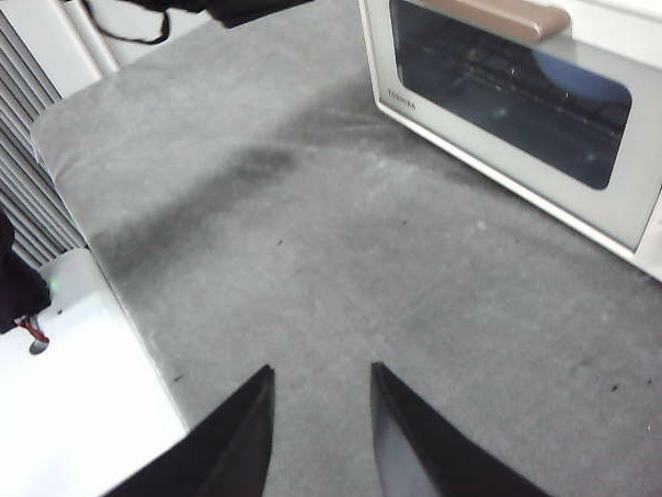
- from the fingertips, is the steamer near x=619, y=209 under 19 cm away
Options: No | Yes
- No
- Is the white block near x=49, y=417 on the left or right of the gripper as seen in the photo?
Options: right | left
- left
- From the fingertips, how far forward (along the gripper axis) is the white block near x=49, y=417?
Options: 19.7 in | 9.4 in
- 9.4 in
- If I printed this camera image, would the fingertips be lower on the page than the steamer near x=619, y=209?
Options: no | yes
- yes
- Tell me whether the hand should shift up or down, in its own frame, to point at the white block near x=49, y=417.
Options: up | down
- down
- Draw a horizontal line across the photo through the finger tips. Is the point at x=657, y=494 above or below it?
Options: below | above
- below
